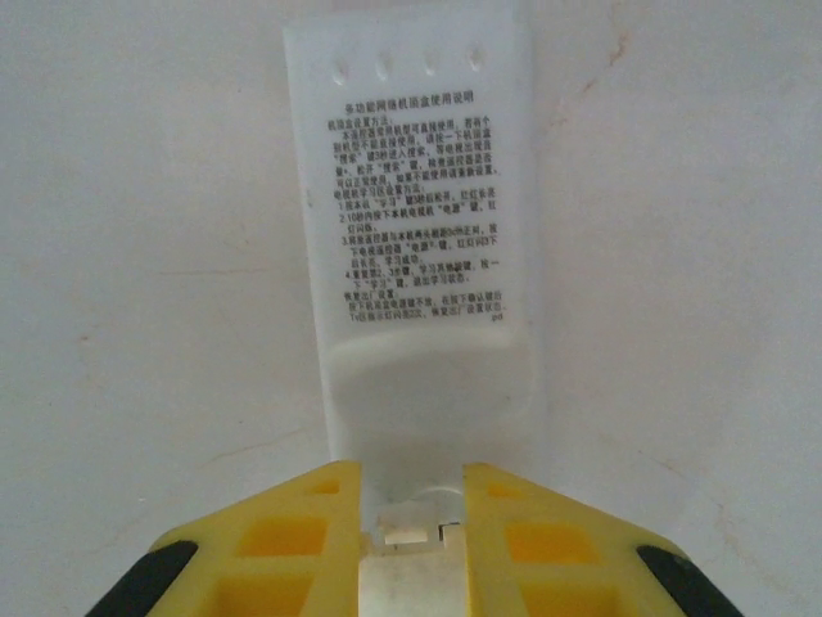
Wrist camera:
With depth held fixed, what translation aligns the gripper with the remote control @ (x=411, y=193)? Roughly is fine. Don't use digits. zero centimetres left, five centimetres up
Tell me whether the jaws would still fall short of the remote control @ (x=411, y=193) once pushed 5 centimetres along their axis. nope
